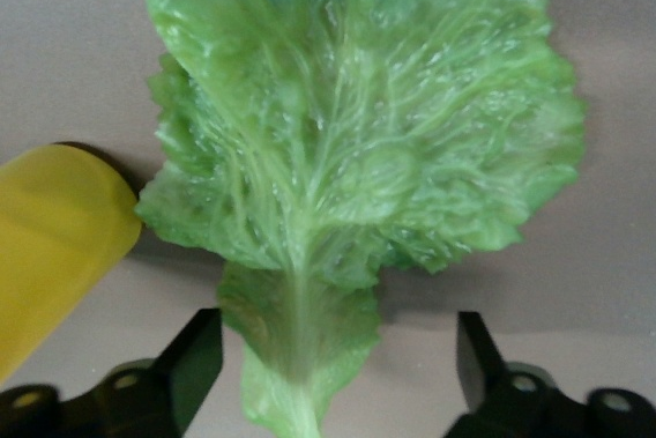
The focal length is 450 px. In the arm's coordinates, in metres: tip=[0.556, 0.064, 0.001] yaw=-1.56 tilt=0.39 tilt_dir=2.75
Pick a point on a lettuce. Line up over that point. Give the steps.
Lettuce: pixel (363, 90)
Going straight down, the gripper lands at: (343, 325)
Offset right in the image: about 0.011 m
Offset up in the image: about 0.094 m
Image right, in the arm's axes = (cos(yaw), sin(yaw)) = (cos(-1.56), sin(-1.56)) = (0.011, -1.000)
Image up, in the arm's axes = (-sin(yaw), cos(yaw)) = (1.000, 0.011)
Move = offset right * image right + offset up * image up = 0.011 * (0.011, -1.000) + 0.094 * (1.000, 0.011) = (0.094, -0.010) m
Goal = tip + move = (0.556, 0.064) + (0.094, -0.010) = (0.650, 0.054) m
Length of the move = sqrt(0.094^2 + (-0.010)^2) = 0.095 m
Lined up before moving (within 0.02 m)? 0.095 >= 0.02, so no
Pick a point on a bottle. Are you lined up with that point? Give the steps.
Bottle: pixel (71, 224)
Going straight down, the gripper lands at: (343, 325)
Offset right in the image: about -0.075 m
Offset up in the image: about 0.053 m
Image right, in the arm's axes = (cos(yaw), sin(yaw)) = (cos(-1.56), sin(-1.56)) = (0.011, -1.000)
Image up, in the arm's axes = (-sin(yaw), cos(yaw)) = (1.000, 0.011)
Move = offset right * image right + offset up * image up = -0.075 * (0.011, -1.000) + 0.053 * (1.000, 0.011) = (0.052, 0.076) m
Goal = tip + move = (0.556, 0.064) + (0.052, 0.076) = (0.608, 0.140) m
Length of the move = sqrt(0.052^2 + 0.076^2) = 0.092 m
Lined up (within 0.02 m)? 0.092 >= 0.02, so no
